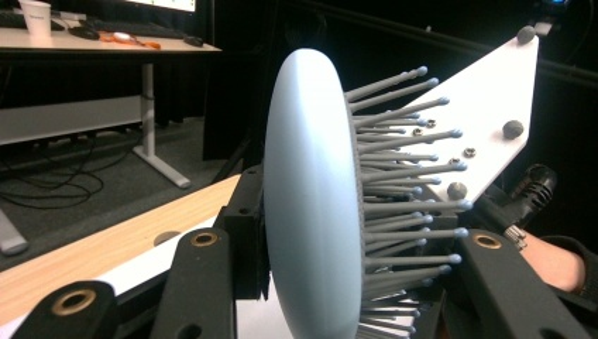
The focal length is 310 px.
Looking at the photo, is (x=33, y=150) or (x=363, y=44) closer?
(x=363, y=44)

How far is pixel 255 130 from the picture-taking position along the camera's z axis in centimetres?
160.2

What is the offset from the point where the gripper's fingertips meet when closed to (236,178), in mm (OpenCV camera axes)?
(-147, 12, 558)

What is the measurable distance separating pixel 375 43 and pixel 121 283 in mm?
1140

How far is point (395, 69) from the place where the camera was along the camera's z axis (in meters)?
1.147

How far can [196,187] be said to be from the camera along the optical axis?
166.8 cm

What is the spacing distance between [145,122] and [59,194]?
0.526m

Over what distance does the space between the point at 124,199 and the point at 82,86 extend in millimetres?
608

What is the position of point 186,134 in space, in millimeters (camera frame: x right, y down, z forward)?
(-793, -246, 2159)

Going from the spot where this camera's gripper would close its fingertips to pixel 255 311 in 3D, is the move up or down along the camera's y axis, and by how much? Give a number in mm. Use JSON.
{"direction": "down", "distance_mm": 172}

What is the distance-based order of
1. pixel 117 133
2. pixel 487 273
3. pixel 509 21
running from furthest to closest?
1. pixel 117 133
2. pixel 509 21
3. pixel 487 273

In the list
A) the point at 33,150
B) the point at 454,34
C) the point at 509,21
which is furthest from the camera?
the point at 33,150

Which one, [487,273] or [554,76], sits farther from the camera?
[554,76]

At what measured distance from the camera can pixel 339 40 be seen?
1286 mm

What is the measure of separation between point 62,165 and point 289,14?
4.534 feet

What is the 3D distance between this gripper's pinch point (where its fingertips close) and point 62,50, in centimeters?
108.0

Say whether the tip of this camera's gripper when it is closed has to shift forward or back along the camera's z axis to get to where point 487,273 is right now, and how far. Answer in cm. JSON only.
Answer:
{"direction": "back", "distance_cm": 5.3}

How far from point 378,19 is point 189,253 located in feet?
4.090

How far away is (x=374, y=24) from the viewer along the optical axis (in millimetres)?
1137

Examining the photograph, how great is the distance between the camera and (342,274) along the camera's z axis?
0.192ft

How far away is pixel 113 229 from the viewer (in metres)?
0.477

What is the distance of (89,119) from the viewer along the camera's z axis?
57.49 inches

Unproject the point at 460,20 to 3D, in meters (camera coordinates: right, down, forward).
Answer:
(0.533, -0.493, 1.004)

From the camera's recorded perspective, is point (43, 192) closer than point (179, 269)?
No

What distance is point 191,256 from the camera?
0.066m

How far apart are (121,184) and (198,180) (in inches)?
14.86

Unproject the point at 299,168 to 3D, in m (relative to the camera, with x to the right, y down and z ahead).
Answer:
(0.000, 0.000, 0.059)
